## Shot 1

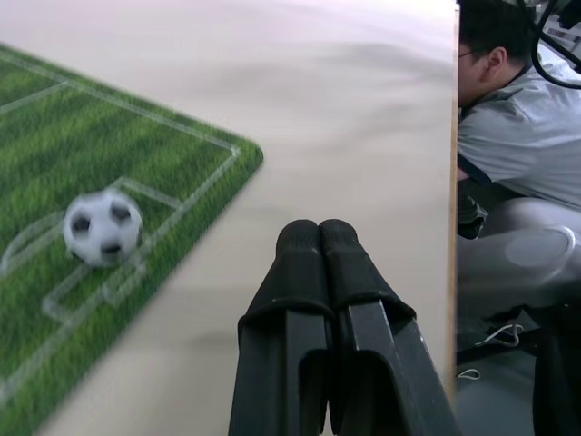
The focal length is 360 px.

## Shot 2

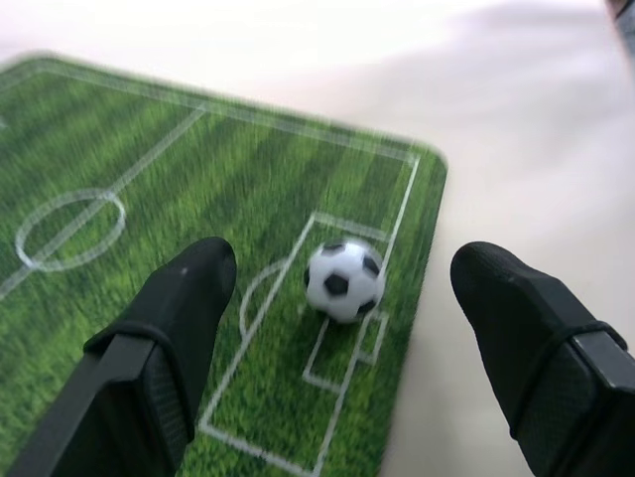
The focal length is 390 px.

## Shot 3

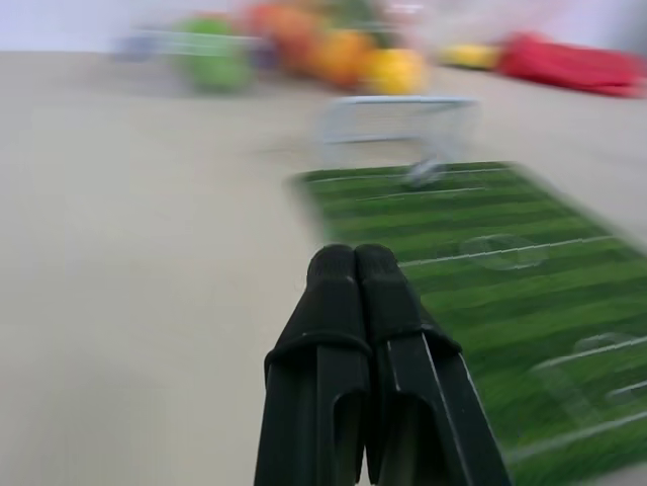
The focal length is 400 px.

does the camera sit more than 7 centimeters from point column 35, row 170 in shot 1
yes

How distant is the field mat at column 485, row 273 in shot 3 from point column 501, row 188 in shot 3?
12.7 centimeters

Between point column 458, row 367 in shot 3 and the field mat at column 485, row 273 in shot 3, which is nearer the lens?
point column 458, row 367 in shot 3

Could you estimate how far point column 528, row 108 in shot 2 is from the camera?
21.6 centimeters

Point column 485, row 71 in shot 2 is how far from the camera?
24.5 centimeters

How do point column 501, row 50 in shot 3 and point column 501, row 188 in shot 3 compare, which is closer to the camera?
point column 501, row 188 in shot 3

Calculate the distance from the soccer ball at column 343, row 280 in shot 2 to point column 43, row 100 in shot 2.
20.9 centimeters

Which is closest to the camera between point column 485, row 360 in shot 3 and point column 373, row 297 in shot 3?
point column 373, row 297 in shot 3

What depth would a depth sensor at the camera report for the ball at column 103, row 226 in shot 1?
12.8 centimeters

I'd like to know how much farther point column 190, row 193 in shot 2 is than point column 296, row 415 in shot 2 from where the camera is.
6.0 centimeters

